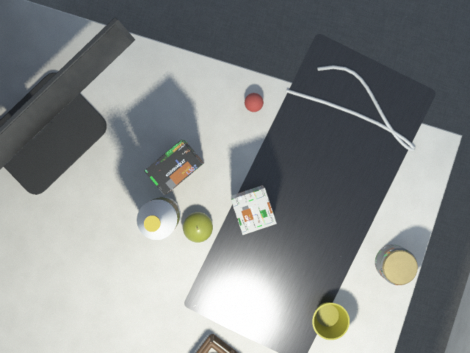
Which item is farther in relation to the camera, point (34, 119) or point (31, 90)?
point (31, 90)

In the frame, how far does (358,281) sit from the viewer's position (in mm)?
2353

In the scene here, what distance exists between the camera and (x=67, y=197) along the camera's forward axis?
2349 mm

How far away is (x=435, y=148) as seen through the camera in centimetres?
234.7

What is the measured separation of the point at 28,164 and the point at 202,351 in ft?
1.731

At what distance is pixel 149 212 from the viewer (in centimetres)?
212.0

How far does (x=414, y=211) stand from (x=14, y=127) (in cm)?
86.8

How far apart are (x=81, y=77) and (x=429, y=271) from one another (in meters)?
1.267

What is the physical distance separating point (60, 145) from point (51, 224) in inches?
6.51

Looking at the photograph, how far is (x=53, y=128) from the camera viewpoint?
2.336m

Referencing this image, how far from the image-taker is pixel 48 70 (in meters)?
2.344

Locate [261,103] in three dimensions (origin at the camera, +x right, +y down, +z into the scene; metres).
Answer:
(0.055, -0.150, 2.314)

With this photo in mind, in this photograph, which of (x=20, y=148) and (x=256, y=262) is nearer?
(x=20, y=148)

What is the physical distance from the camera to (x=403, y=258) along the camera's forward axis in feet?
7.339

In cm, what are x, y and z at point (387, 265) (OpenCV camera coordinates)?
(30.2, 17.5, 223.7)

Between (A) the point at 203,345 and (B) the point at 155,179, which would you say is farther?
(A) the point at 203,345

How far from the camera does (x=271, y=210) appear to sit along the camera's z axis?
2.172 metres
